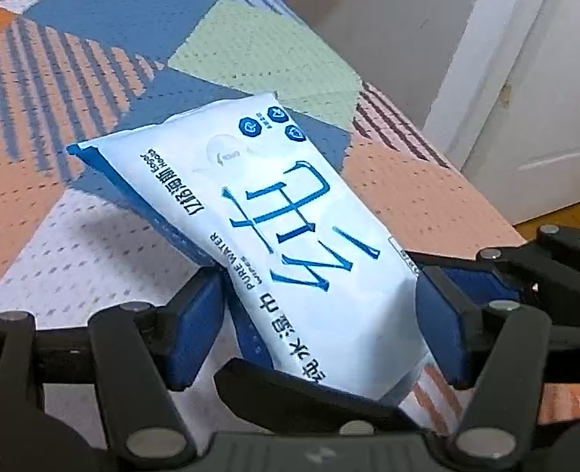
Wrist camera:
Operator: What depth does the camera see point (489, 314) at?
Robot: 108 mm.
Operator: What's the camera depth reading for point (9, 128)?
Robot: 274 mm.
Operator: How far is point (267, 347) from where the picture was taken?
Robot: 153 mm.
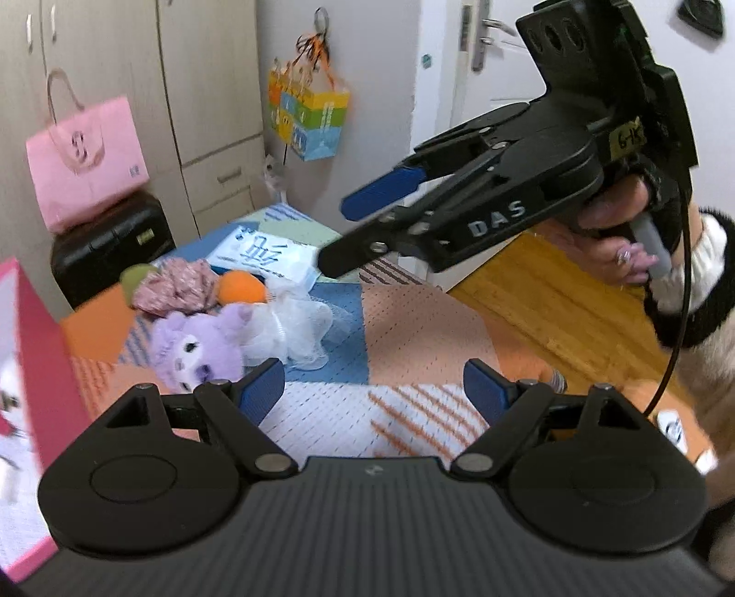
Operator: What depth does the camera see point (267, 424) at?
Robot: 236 mm.
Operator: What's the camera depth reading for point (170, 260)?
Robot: 329 mm.
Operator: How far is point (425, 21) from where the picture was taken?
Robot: 573 mm.
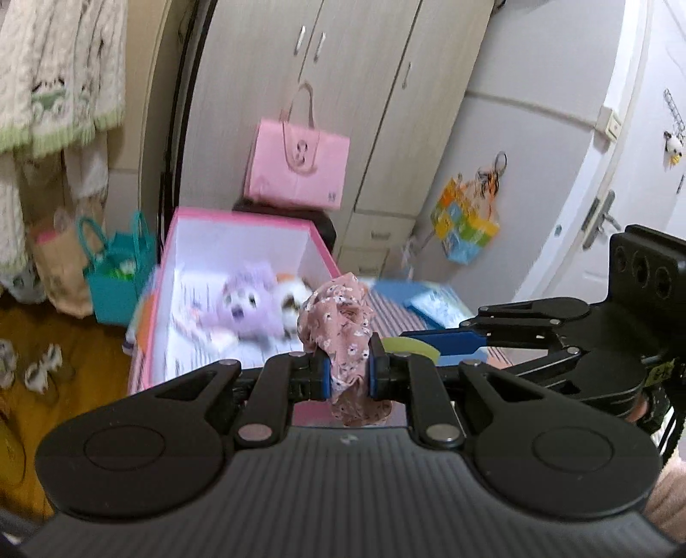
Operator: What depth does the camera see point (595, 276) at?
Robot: 992 mm.
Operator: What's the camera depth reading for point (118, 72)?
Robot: 667 mm.
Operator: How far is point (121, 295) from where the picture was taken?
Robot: 784 mm.
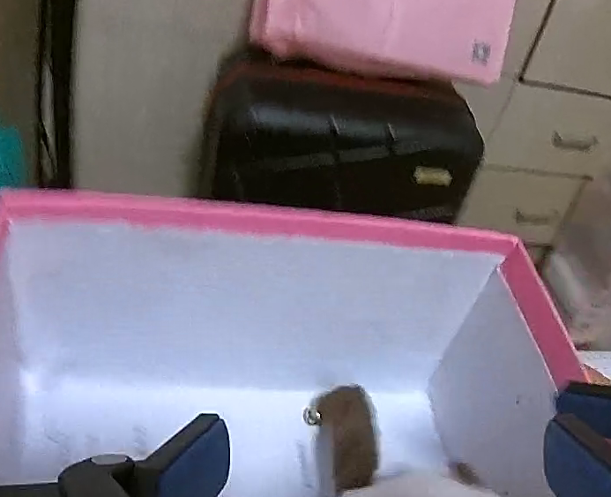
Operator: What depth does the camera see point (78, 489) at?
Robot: 96 mm.
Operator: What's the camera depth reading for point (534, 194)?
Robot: 1249 mm.
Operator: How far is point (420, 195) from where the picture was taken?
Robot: 863 mm.
